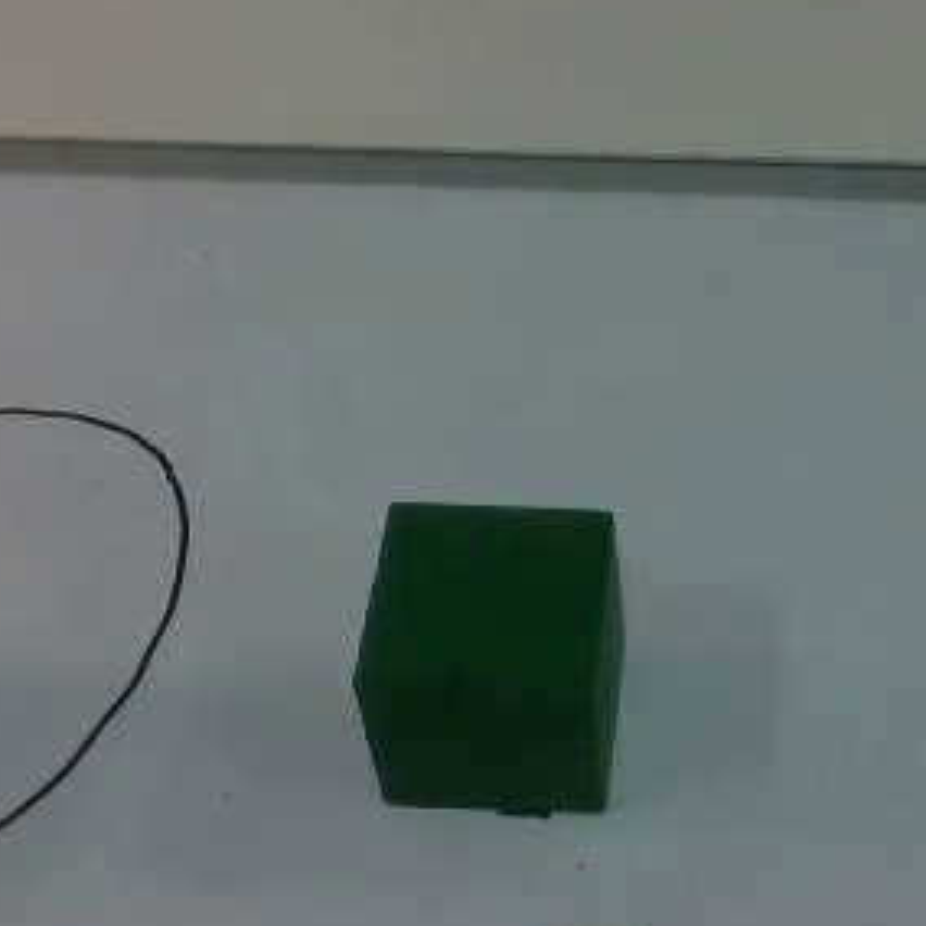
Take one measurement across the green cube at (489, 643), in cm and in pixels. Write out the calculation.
Real span ≈ 6.5 cm
Endpoints: (478, 807), (498, 510)
Span in the image = √((498 - 478)² + (807 - 510)²) = 298 px
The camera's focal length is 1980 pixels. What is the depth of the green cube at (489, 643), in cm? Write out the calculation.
Distance = focal length × real span / span in the image = 1980 × 6.5 / 298 = 43.2 cm
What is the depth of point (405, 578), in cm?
41.7
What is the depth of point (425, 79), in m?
0.619
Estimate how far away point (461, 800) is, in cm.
43.4
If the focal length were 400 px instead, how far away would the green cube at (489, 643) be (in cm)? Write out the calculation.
Distance = focal length × real span / span in the image = 400 × 6.5 / 298 = 8.7 cm
